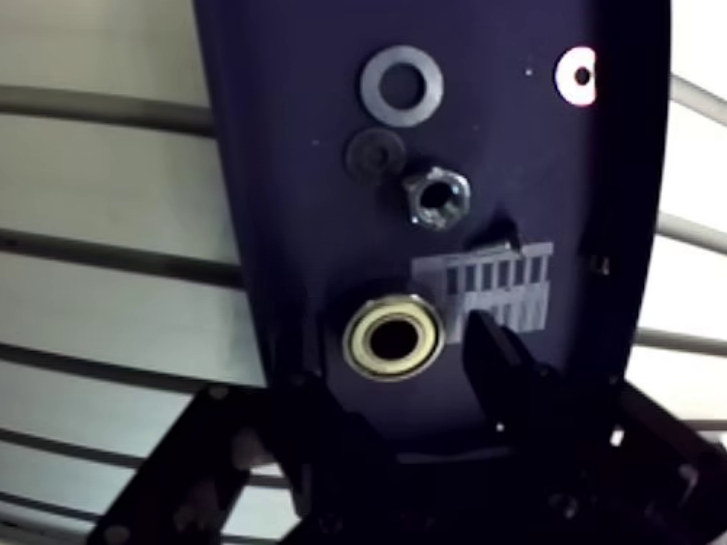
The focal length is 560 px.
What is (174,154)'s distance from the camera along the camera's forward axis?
15.8 cm

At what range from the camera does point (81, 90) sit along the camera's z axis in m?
0.143

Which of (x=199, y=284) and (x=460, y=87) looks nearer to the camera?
(x=460, y=87)

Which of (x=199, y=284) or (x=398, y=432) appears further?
(x=398, y=432)

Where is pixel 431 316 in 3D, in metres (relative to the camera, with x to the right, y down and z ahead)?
(0.022, 0.014, 0.180)

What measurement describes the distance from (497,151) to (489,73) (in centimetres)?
2.4

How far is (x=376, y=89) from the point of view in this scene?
148 millimetres

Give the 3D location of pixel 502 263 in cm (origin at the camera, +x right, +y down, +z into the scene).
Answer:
(4.7, -0.3, 18.3)

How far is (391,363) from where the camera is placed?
182 mm

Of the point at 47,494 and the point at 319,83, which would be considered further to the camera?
the point at 47,494

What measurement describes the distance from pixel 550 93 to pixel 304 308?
4.07 inches

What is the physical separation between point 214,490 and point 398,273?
0.094 meters

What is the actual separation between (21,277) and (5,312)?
0.018m

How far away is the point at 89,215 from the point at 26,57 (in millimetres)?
55

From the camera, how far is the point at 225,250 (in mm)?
175

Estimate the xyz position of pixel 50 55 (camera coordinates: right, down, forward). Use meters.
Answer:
(-0.091, -0.065, 0.136)

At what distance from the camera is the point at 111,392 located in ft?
0.646

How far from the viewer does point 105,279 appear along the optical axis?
0.174 m

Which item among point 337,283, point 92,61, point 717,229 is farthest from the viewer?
point 717,229

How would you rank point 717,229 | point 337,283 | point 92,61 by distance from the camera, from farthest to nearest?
1. point 717,229
2. point 337,283
3. point 92,61

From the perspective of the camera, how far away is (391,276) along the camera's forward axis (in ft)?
0.587

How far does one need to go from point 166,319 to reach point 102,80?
85 millimetres

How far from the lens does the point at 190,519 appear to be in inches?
3.46
